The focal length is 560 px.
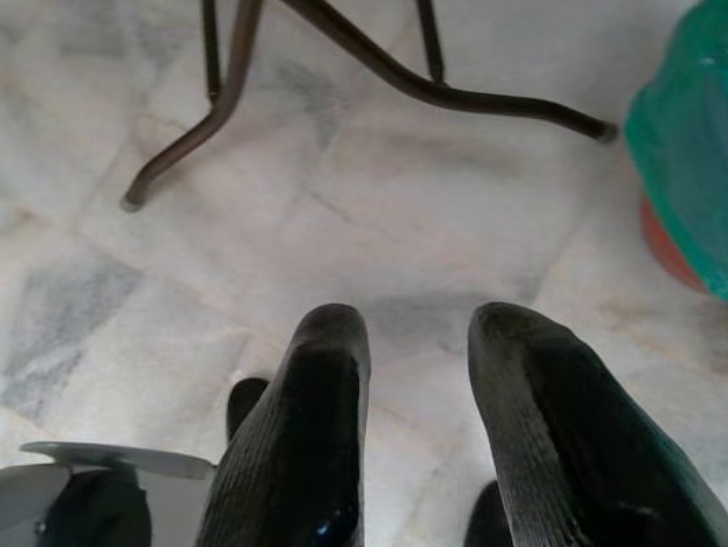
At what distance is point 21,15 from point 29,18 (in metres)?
0.018

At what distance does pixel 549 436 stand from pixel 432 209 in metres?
0.643

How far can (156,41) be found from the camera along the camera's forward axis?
2.762ft

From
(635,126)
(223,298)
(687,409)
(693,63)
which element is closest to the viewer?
(693,63)

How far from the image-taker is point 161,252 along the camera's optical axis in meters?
0.741

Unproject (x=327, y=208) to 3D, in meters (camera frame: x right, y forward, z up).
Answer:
(-0.048, 0.718, 0.083)

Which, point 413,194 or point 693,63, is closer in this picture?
point 693,63

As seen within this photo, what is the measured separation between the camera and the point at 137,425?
0.689m

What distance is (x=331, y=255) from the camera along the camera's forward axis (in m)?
0.702

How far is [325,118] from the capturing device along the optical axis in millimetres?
748

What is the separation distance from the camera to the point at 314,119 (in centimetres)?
75.0

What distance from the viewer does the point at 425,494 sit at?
0.618 meters

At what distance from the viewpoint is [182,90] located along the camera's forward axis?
806 millimetres

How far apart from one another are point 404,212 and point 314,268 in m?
0.134

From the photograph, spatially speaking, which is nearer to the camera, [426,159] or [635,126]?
[635,126]

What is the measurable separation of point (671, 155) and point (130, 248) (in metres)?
0.646

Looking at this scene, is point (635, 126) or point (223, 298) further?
point (223, 298)

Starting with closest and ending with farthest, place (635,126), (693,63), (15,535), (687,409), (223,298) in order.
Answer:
(15,535) < (693,63) < (635,126) < (687,409) < (223,298)

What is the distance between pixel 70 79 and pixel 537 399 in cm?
97.6

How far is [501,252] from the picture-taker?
671 mm

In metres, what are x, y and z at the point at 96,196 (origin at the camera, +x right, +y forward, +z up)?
(-0.386, 0.787, 0.110)

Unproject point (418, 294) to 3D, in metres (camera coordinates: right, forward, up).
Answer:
(0.067, 0.675, -0.027)

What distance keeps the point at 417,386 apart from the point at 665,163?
0.349 m
